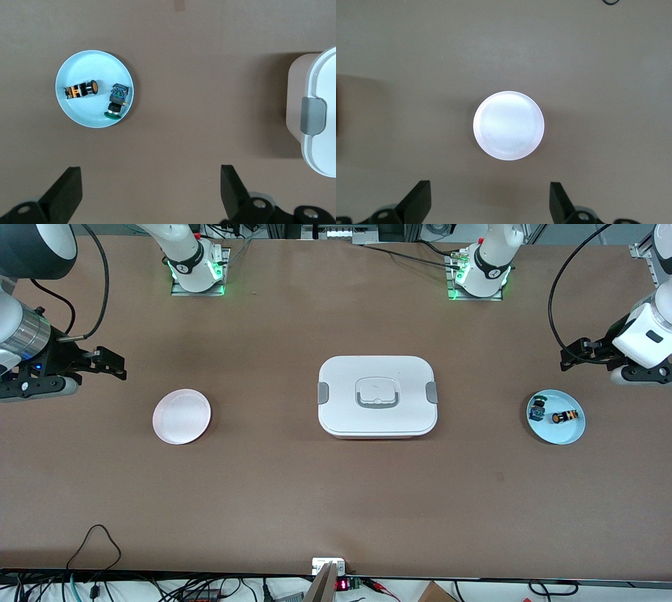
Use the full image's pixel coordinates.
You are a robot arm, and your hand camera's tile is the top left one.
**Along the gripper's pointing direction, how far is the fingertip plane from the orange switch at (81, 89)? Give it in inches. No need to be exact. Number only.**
14

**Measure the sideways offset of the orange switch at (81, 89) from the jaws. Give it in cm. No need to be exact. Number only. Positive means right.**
-18

